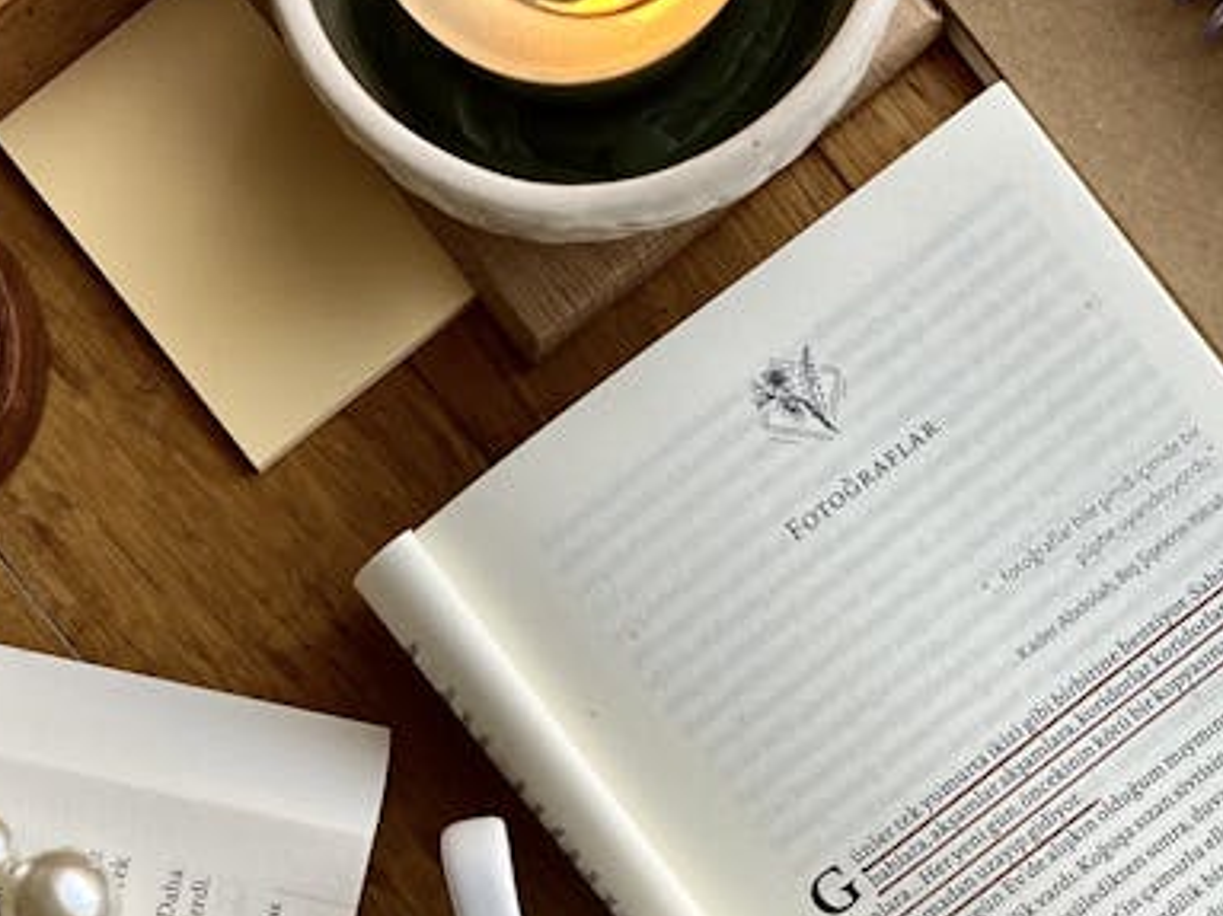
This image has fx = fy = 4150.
<question>What is the longest measurement of the beige paper card? Round it.</question>
<answer>About 7 centimetres</answer>
<question>Where along the depth axis is the beige paper card, counting from the camera? Round it.</question>
<answer>About 69 centimetres</answer>
<question>What's the depth to the open book @ column 1029, row 773? Round it.</question>
<answer>About 68 centimetres</answer>
